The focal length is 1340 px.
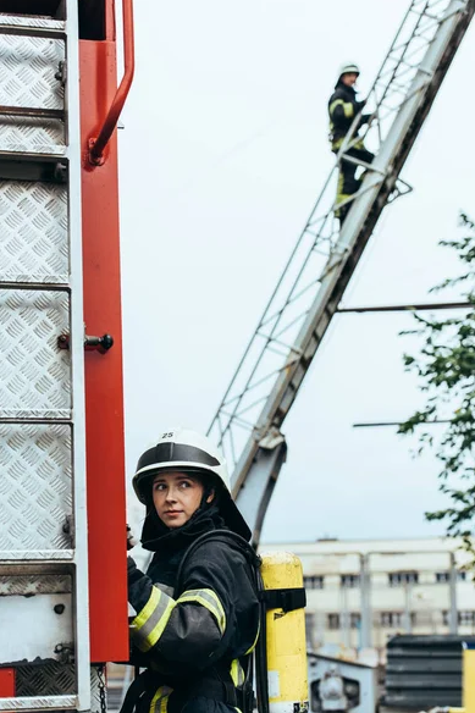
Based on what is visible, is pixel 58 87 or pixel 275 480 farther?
pixel 275 480

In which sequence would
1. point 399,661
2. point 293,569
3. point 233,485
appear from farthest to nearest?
point 399,661, point 233,485, point 293,569

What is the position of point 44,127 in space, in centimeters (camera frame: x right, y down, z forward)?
(-48, -57, 332)

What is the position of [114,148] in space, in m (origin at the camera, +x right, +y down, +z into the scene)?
(-0.33, -0.55, 3.54)

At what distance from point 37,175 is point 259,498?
1007cm

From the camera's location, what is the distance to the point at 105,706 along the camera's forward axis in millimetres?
3504

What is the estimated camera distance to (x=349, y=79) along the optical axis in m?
14.1

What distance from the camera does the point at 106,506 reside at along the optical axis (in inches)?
132

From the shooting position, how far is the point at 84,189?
3.52 meters

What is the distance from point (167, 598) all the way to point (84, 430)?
2.48 feet

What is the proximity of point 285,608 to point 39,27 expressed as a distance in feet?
6.55

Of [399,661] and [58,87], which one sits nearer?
[58,87]

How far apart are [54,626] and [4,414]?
0.51 m

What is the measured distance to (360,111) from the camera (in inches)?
543

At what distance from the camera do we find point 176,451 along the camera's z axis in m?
4.27

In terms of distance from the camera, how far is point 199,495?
4296 millimetres

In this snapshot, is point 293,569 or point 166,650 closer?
point 166,650

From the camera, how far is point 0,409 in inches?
123

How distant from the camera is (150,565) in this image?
169 inches

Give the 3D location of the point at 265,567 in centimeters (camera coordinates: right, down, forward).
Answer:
(9, 69, 436)

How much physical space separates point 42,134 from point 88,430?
0.74 meters

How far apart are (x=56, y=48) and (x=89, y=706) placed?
1.62 m

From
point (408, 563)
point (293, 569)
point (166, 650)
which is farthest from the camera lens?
point (408, 563)
